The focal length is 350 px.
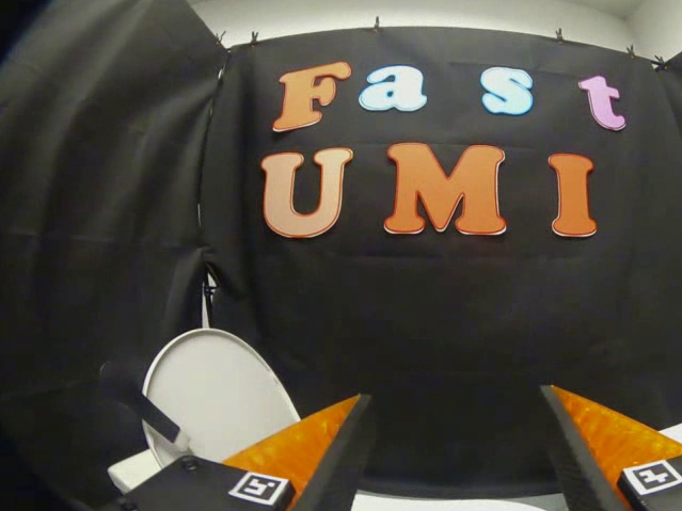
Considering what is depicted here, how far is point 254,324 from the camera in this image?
129.5 centimetres

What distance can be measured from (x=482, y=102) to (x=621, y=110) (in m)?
0.587

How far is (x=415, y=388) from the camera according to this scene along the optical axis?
1.077 metres

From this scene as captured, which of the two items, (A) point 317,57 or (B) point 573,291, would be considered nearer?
(B) point 573,291

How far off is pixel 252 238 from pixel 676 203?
1607mm

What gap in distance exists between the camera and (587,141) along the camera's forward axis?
0.954 meters

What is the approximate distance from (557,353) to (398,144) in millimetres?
976

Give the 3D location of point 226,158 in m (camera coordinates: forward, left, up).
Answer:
(1.261, 0.464, 0.411)

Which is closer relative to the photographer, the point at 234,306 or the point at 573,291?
the point at 573,291

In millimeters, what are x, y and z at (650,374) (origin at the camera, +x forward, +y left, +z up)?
(806, -1047, -514)

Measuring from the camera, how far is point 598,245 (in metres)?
0.922

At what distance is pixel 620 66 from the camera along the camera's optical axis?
934 mm

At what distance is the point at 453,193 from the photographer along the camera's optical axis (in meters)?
1.065

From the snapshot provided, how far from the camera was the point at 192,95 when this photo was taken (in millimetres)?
1150

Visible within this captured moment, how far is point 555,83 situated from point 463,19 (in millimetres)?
978

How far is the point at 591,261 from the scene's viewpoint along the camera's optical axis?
36.41 inches

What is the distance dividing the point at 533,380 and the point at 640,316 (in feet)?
1.539

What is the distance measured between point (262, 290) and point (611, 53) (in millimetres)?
1858

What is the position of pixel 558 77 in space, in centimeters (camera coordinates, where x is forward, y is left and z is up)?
(99.1, -76.8, 81.7)

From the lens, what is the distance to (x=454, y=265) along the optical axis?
3.459 feet
